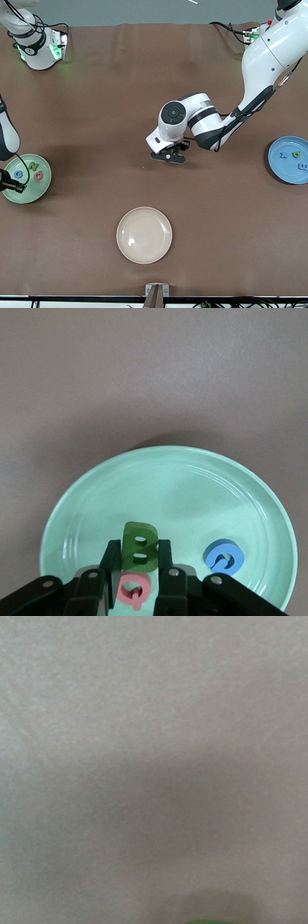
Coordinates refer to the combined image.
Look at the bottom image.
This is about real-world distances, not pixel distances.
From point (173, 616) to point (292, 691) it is 38 millimeters.
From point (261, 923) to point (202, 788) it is 46 millimeters.
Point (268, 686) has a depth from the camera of 133 millimeters.
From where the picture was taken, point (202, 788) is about 140 millimeters away.
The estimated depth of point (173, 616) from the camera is 135 millimeters.
